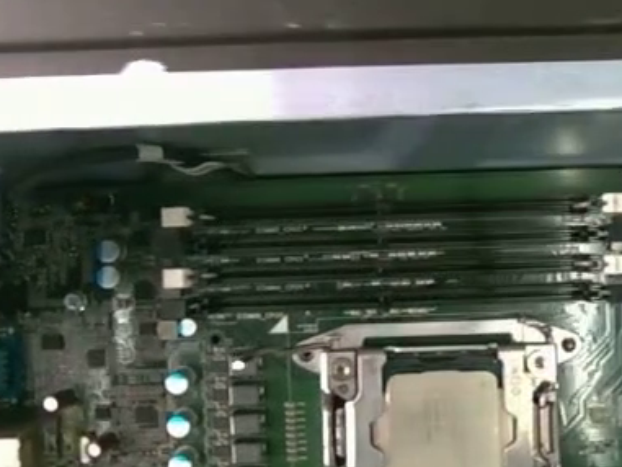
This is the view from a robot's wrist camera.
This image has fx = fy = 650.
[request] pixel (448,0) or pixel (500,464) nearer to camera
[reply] Pixel (448,0) is nearer the lens.
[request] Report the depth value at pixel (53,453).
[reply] 9.2 in, roughly.
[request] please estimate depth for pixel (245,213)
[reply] Somewhere near 9.1 in.
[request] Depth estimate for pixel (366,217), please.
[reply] Roughly 9.0 in from the viewpoint.
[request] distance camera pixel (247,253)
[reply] About 9.1 in from the camera.
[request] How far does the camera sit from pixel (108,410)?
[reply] Roughly 9.2 in from the viewpoint.
